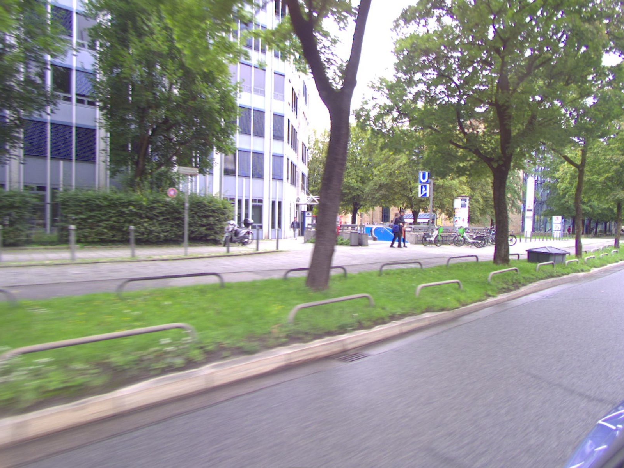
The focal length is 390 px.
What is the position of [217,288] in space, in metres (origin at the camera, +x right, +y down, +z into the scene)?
(-1.73, 0.96, 7.07)

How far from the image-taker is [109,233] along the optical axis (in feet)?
50.0

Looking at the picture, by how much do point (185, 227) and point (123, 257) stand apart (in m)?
6.29

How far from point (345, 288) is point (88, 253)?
8534 mm

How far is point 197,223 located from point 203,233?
0.88 meters

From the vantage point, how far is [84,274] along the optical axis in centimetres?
795

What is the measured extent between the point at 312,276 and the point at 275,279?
3.30ft

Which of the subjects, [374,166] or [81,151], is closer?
[81,151]

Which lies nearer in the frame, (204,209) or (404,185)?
(204,209)

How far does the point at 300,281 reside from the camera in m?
7.68

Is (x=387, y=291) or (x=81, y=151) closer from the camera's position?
(x=387, y=291)

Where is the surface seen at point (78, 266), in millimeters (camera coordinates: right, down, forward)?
(-5670, 746, 9206)

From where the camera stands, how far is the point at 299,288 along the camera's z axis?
23.8 feet

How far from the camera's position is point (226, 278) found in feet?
28.2

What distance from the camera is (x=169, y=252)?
12693 mm

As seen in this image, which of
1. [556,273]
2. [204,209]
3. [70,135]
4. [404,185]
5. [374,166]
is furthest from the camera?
[374,166]

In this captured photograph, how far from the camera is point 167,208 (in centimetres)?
1629

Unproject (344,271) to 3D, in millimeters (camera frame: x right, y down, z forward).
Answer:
(794, 892, 9558)

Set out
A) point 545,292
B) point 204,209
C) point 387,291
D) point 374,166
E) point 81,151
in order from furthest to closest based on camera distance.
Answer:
point 374,166, point 81,151, point 204,209, point 545,292, point 387,291

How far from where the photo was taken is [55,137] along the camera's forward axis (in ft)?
83.4

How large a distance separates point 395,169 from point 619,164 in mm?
19893

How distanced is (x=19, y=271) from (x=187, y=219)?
8.72 metres

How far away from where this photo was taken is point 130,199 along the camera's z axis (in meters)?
15.4
